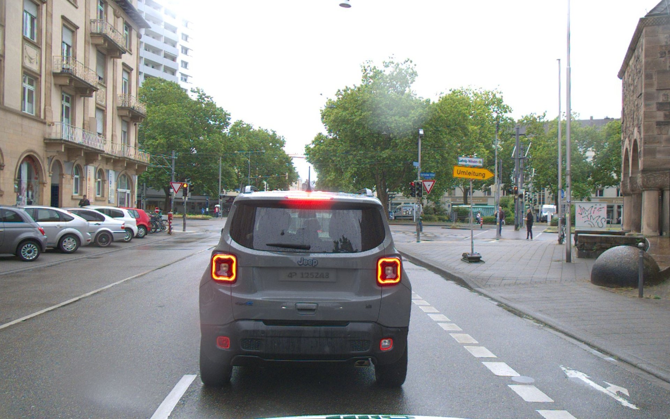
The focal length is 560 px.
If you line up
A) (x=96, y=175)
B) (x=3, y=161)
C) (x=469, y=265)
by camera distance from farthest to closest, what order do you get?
(x=96, y=175)
(x=3, y=161)
(x=469, y=265)

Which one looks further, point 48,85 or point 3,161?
point 48,85

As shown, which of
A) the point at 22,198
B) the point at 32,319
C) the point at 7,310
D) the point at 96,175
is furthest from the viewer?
the point at 96,175

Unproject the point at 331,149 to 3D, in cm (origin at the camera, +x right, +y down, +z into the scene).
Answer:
(-115, -703, 7369)

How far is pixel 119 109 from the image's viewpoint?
134 feet

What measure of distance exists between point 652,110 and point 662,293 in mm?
8117

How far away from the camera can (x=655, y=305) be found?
359 inches

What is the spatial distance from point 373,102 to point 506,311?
65.5m

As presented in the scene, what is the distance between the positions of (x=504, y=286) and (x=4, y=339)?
8.92 metres

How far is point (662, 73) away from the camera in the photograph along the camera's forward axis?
1625cm

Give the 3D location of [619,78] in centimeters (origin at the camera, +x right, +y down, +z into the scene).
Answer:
(1134, -494, 2287)

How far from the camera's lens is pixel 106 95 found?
3870 centimetres

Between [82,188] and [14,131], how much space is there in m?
8.54

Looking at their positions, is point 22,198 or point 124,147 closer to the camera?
point 22,198

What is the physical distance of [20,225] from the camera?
16097 millimetres

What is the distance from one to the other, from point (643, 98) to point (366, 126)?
179 feet

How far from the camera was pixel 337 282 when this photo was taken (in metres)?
4.37

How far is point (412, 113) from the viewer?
230ft

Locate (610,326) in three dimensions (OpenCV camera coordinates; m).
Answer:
(3.62, 1.54, 7.54)

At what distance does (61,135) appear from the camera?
97.5 ft

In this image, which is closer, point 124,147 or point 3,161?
point 3,161

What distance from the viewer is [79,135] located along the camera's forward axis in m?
34.3

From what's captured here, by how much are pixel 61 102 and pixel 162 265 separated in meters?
20.5
